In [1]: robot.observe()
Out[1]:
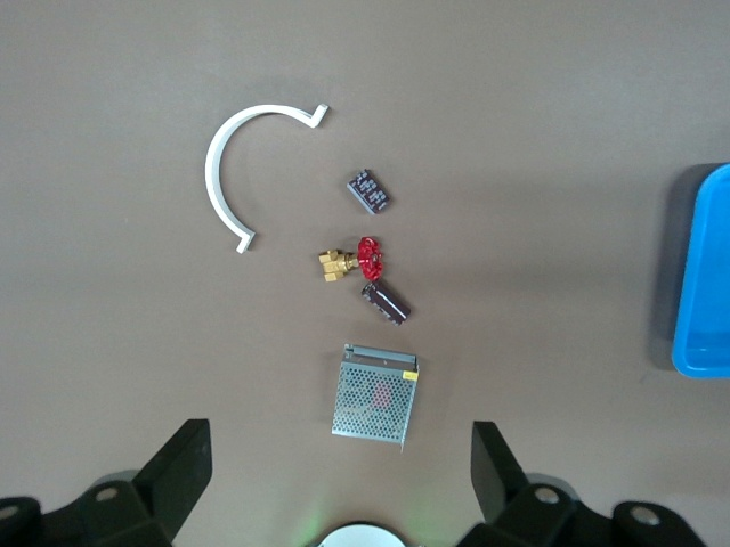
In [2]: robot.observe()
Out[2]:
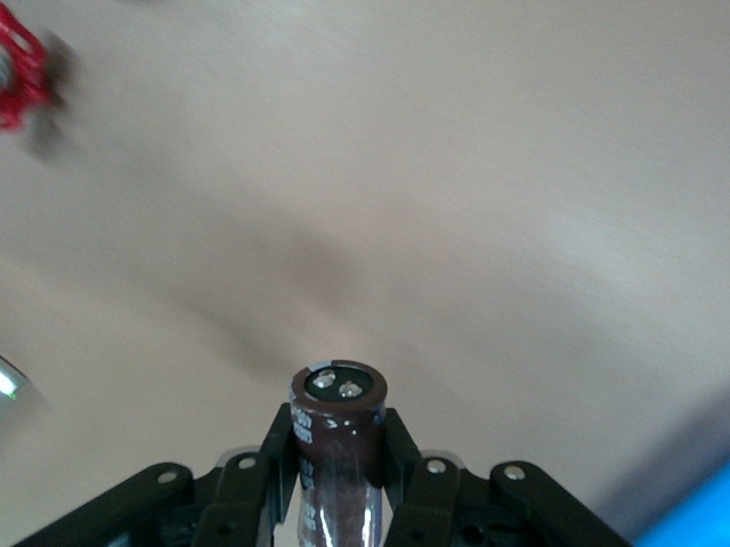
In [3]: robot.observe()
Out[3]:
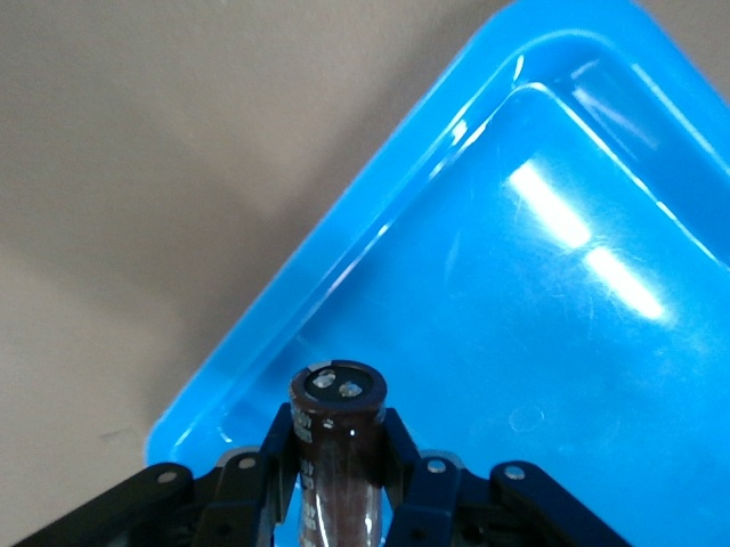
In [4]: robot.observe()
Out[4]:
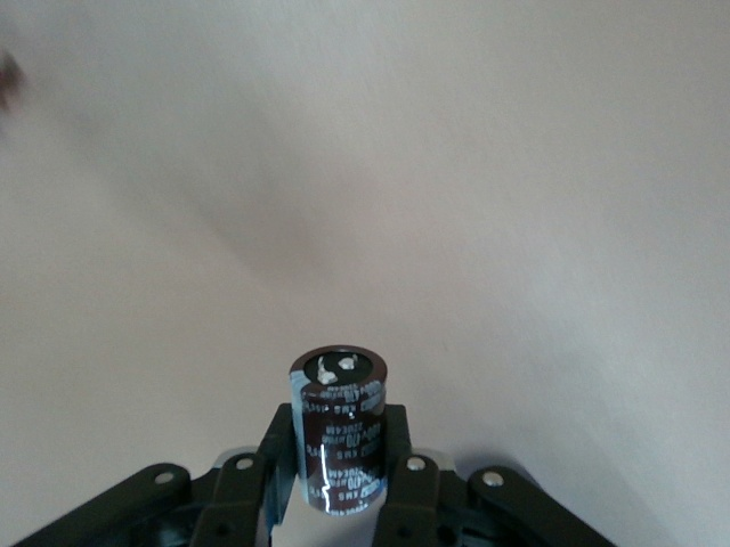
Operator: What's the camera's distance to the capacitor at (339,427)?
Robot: ~0.129 m.
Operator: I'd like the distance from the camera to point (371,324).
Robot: ~0.267 m.
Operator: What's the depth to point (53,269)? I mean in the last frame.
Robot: ~0.274 m.
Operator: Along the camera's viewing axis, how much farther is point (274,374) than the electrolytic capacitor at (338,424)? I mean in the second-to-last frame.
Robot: ~0.079 m.
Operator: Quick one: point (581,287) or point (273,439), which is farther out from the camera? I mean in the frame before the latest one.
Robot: Point (581,287).
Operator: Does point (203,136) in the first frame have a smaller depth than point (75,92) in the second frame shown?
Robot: No.
